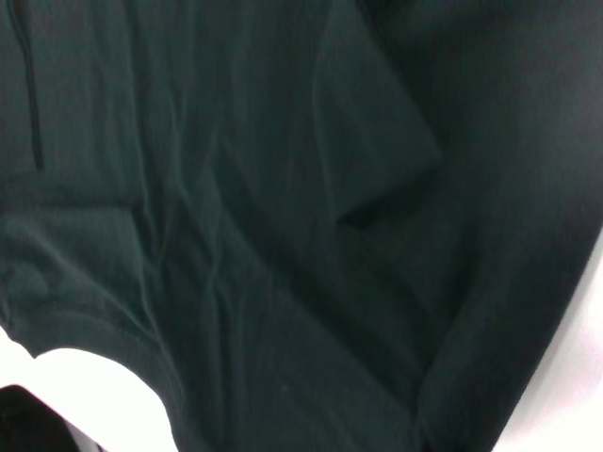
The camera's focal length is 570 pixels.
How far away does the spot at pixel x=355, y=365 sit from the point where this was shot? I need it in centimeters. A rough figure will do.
27
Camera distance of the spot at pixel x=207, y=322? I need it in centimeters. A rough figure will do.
31
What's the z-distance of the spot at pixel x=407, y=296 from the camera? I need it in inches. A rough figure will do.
10
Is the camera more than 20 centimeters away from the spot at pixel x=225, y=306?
yes
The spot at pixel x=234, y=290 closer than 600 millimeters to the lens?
yes
